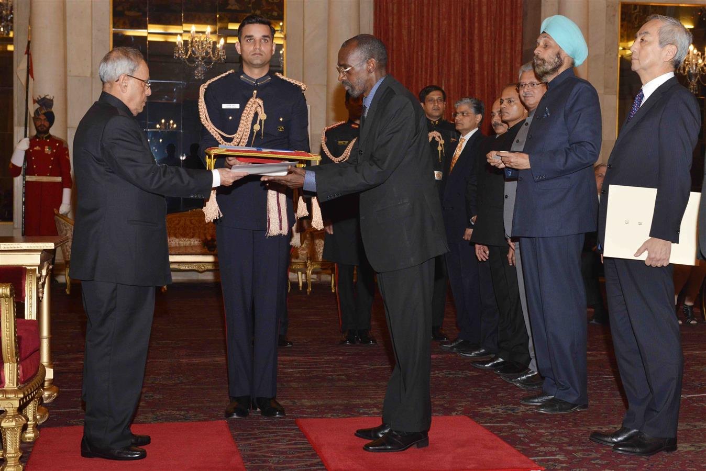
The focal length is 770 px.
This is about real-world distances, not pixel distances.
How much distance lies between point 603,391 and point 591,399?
23 cm

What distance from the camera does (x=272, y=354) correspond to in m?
3.73

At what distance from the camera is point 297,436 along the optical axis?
3445mm

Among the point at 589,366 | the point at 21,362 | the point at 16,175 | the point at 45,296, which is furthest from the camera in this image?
the point at 16,175

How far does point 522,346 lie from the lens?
15.6 feet

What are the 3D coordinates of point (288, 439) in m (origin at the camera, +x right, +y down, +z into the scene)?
(-0.28, 0.90, 3.38)

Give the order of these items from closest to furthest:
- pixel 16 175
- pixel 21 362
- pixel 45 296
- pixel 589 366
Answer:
pixel 21 362
pixel 45 296
pixel 589 366
pixel 16 175

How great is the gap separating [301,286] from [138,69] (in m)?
6.07

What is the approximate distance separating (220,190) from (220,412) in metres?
1.11

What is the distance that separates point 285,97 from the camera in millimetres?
3787

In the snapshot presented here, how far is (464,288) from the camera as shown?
17.8 ft

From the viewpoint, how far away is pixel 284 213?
145 inches

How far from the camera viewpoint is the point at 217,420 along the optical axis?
3670 mm

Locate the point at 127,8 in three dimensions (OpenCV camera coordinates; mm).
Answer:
(-2780, -2799, 9516)

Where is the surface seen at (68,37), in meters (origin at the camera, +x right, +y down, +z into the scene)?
(-3.45, -2.40, 9.36)

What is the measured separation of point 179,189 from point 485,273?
2.60 m

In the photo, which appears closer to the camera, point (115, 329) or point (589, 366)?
point (115, 329)

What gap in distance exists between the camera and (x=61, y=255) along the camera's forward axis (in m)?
9.53

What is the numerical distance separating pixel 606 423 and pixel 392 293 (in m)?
1.34

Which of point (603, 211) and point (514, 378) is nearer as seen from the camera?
point (603, 211)

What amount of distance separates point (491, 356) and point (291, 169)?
2608 millimetres

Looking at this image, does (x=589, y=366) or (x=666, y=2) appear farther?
(x=666, y=2)

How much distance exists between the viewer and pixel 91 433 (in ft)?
10.0
